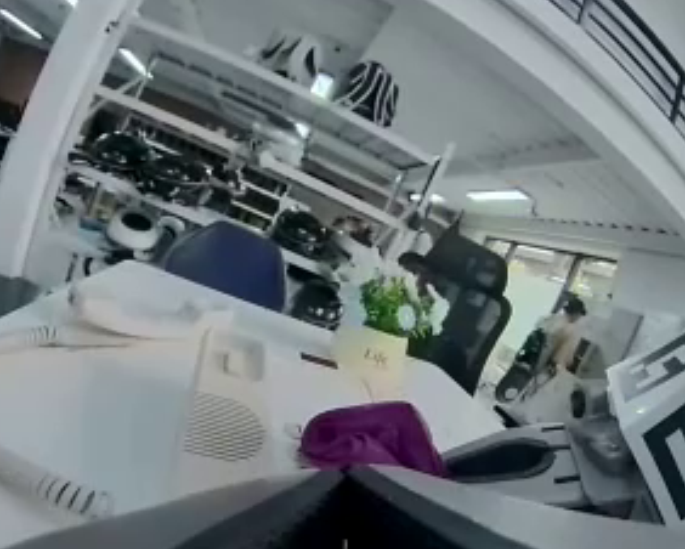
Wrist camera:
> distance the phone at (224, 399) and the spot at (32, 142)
214 cm
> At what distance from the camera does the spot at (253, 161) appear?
179 cm
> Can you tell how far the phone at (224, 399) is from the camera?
23 cm
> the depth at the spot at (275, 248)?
136 cm
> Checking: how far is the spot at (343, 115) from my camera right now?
189 cm
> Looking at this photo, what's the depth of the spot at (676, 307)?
287 cm
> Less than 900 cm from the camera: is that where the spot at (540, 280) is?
yes
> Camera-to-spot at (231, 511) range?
8 cm
